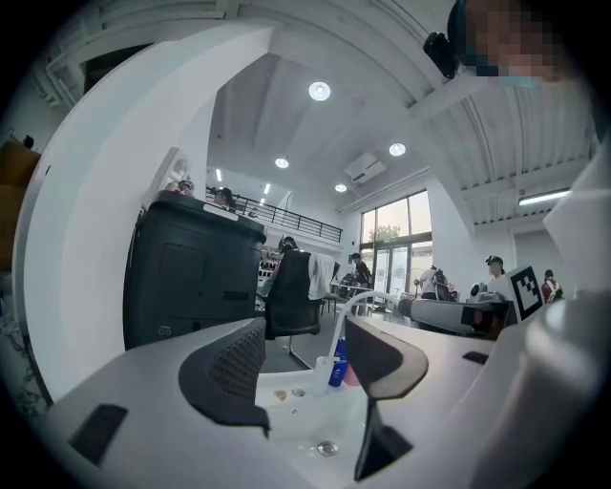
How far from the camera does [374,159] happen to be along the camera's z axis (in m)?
4.322

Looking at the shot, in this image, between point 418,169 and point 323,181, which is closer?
point 418,169

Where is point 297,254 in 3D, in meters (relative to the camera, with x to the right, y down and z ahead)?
(-0.047, 0.050, 0.871)

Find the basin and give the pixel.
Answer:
[305,420]

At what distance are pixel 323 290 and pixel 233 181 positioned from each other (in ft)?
20.520

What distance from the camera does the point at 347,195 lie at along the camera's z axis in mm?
6630

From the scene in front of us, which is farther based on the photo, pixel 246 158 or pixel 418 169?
pixel 246 158

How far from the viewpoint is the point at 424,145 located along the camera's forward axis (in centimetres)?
324.1

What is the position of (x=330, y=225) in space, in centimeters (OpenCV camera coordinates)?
(123.3, -98.9, 680.4)

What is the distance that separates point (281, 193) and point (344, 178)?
285.1cm

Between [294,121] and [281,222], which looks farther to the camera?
[281,222]

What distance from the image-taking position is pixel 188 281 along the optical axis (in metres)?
0.417

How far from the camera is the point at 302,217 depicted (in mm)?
6458

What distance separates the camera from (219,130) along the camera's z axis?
386.5 centimetres

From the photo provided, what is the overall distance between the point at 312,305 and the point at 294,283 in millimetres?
255

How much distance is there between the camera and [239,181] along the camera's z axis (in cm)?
544.5

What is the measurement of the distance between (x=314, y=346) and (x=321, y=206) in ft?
19.995

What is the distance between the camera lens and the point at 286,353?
4.111ft
